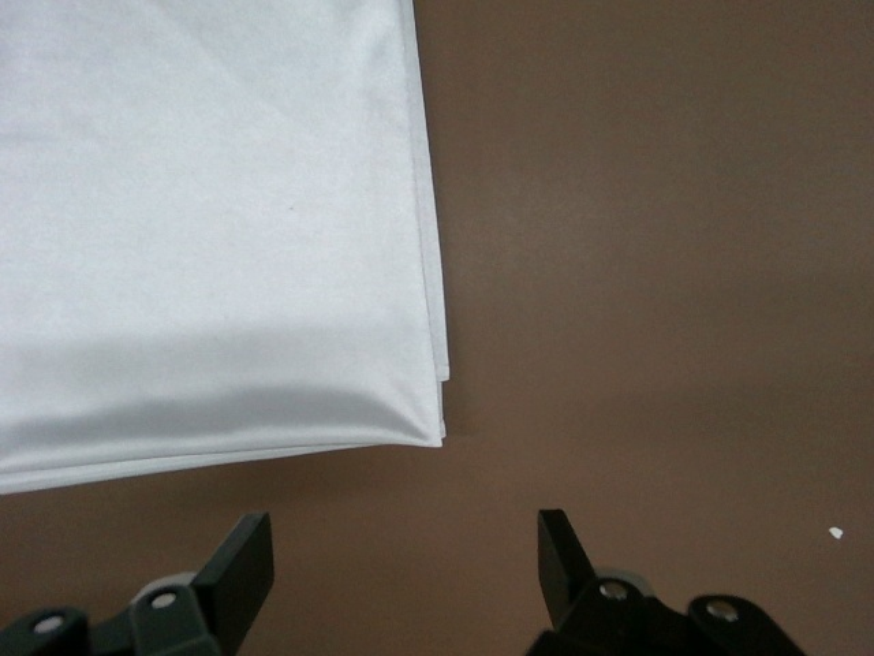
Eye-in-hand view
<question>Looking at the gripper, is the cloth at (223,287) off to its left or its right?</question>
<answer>Left!</answer>
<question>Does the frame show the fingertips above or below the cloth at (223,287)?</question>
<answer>Below.</answer>
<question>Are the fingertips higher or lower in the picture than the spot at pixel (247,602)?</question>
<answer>Higher.</answer>
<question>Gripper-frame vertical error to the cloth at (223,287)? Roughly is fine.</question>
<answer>7 centimetres up.</answer>
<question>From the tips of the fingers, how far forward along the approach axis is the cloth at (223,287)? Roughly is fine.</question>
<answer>About 17 centimetres.</answer>
